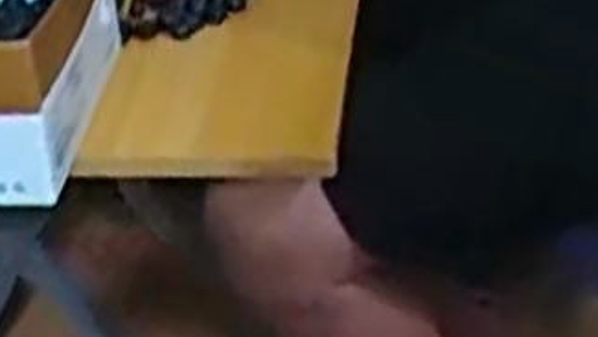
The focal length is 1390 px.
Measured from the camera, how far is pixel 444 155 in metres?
1.193

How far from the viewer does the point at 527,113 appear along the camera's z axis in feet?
3.650

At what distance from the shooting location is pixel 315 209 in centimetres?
85.4

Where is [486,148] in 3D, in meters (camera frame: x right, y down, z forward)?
(0.153, -0.017, 1.159)

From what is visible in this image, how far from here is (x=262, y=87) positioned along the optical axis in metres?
0.963

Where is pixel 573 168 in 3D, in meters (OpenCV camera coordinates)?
(0.222, 0.000, 1.161)

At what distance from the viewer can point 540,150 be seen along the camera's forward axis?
115.3 centimetres

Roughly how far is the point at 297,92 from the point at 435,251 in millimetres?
385

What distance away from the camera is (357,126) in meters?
1.203

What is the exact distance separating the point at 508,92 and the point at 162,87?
0.284m

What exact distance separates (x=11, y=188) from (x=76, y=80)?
0.255 feet

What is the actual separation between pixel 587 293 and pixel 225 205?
20.05 inches

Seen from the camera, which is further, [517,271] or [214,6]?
[517,271]

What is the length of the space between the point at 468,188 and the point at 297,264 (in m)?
0.328

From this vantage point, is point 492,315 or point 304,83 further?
point 492,315

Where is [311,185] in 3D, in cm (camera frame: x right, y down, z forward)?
(0.8, 1.0, 83.8)

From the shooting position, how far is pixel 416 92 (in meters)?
1.122

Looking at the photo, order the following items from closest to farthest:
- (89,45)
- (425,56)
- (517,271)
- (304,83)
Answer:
(89,45) < (304,83) < (425,56) < (517,271)

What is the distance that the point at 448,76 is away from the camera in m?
1.090

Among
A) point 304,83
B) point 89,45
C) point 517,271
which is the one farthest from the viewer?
point 517,271

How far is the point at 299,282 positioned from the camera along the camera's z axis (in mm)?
945

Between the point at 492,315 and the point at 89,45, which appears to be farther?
the point at 492,315

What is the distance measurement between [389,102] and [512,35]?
16.4 centimetres
